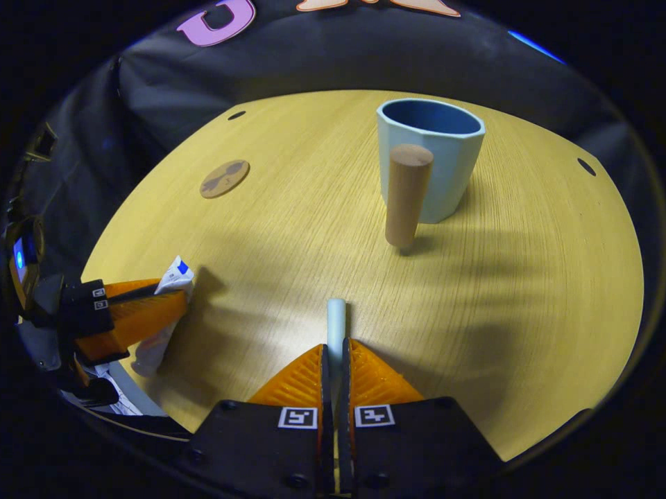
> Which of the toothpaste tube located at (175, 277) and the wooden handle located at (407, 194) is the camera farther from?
The toothpaste tube.
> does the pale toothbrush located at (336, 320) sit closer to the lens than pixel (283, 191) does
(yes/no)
Yes.
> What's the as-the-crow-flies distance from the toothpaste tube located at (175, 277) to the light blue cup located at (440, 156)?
23.1 cm.
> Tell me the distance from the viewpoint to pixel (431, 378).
12.1 cm.
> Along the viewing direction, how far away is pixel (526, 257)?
14.7 cm.
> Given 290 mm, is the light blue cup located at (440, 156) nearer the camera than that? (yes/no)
Yes.
